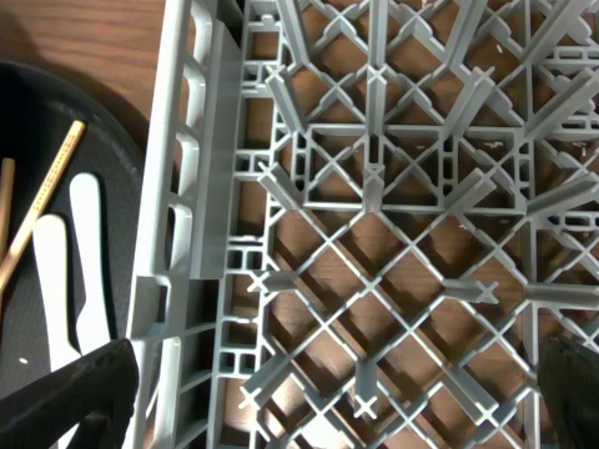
Which has the lower depth value, the spot at (197,119) or the spot at (421,50)?
Answer:
spot at (197,119)
If I'm looking through this camera, how far away is the spot at (270,95)? [inches] Just the number.
Answer:
11.6
Pick the nearer of the spot at (211,38) and the spot at (478,405).
Answer:
spot at (478,405)
Looking at this photo, what's the depth of the spot at (376,61)? [inches] Just the number.
Answer:
10.6
Could you work out the distance between the spot at (270,95) and the spot at (197,119)? [inches] Just the number.
Answer:
2.9
need distance the spot at (16,41) to the spot at (211,38)
[inches] Just the number.
Answer:
8.1
distance from camera to the spot at (16,41)? [inches] Just the number.
Answer:
13.7
